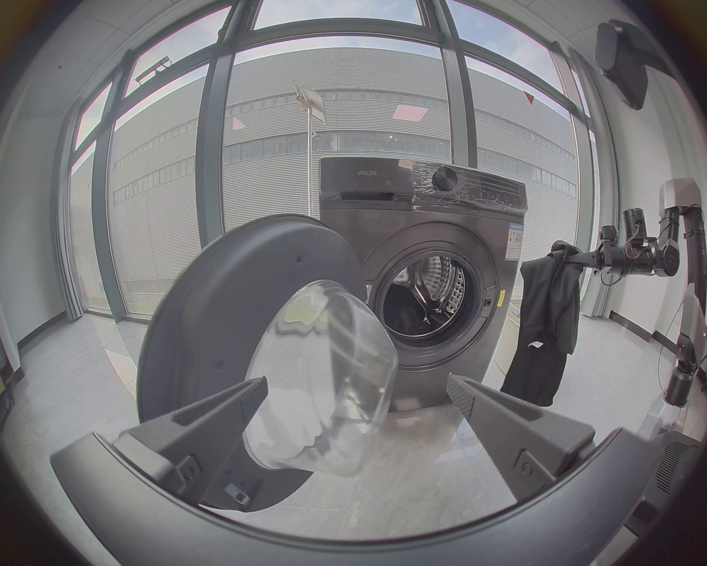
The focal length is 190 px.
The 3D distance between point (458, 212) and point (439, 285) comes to 455 mm.
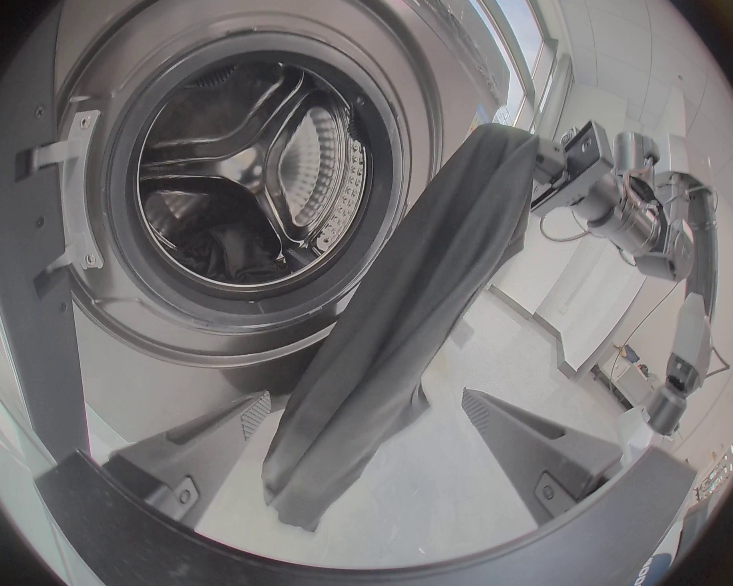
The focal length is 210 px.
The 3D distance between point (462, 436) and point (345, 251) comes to 659 mm.
